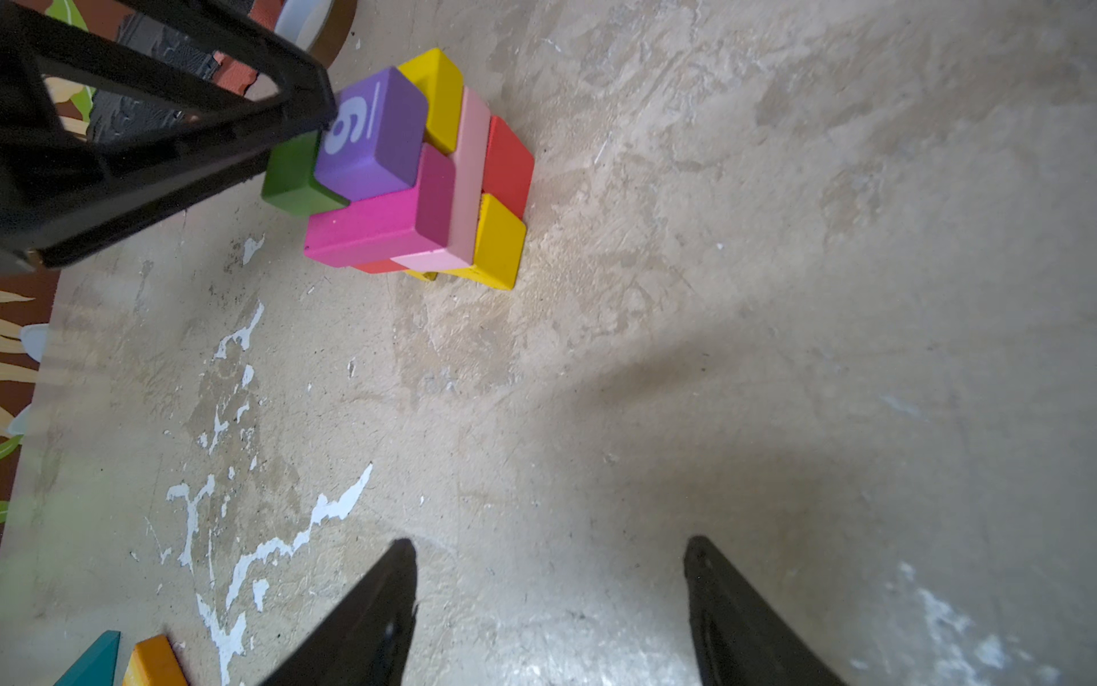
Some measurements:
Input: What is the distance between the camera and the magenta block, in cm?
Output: 12.5 cm.
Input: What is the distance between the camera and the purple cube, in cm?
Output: 11.0 cm.
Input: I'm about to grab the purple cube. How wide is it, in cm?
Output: 2.8 cm.
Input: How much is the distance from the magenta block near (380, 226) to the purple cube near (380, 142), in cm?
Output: 2.5 cm.
